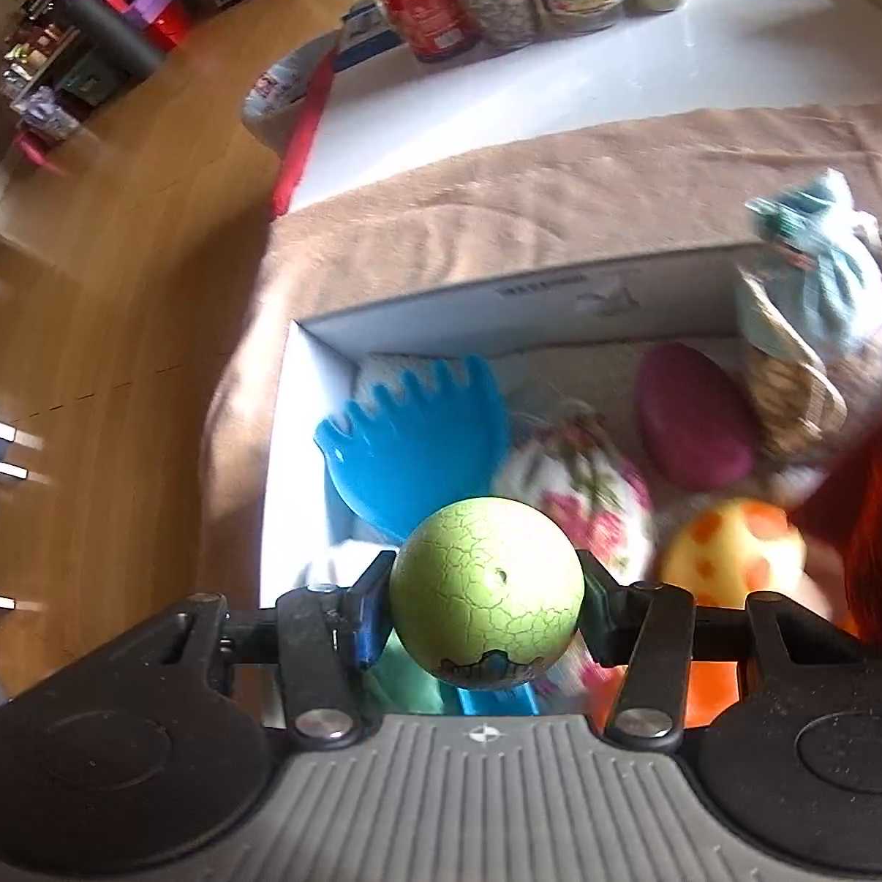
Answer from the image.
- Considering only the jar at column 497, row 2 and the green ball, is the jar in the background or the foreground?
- the background
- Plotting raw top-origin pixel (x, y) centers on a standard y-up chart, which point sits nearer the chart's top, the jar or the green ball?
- the green ball
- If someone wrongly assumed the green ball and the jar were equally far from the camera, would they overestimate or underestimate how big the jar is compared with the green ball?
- underestimate
